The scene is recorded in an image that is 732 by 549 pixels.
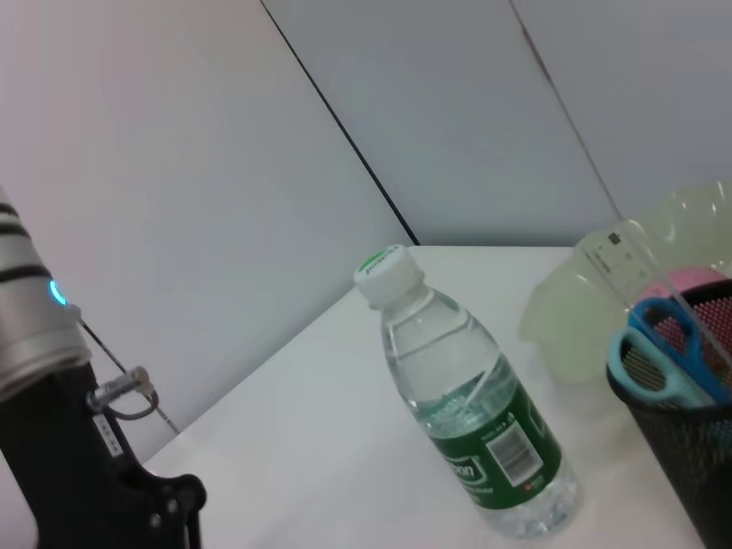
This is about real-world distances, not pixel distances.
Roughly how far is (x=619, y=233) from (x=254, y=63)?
0.52m

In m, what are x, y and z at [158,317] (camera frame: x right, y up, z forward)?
(-0.254, -0.049, 0.819)

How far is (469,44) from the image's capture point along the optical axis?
2.013ft

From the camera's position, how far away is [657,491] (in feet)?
1.20

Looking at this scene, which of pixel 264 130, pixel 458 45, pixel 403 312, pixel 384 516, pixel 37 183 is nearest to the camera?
pixel 403 312

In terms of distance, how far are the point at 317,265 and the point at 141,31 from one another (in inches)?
13.60

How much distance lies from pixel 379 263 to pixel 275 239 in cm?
55.0

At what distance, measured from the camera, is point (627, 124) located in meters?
0.53

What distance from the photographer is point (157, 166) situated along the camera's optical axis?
2.642ft

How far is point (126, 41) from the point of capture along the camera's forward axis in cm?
78.1

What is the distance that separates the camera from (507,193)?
718 mm

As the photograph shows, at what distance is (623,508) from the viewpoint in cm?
37.0

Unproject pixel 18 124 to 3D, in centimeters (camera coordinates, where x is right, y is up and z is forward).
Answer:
(-37.4, 16.0, 73.7)

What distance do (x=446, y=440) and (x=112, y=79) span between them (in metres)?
0.61

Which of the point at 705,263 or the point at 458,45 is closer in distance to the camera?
the point at 705,263

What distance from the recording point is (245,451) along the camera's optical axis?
2.253 feet

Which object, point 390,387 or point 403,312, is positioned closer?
point 403,312

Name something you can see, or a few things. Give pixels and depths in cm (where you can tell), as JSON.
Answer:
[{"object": "scissors", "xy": [663, 349], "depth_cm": 30.0}, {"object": "bottle", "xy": [469, 421], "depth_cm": 35.6}, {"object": "clear ruler", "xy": [623, 269]}]
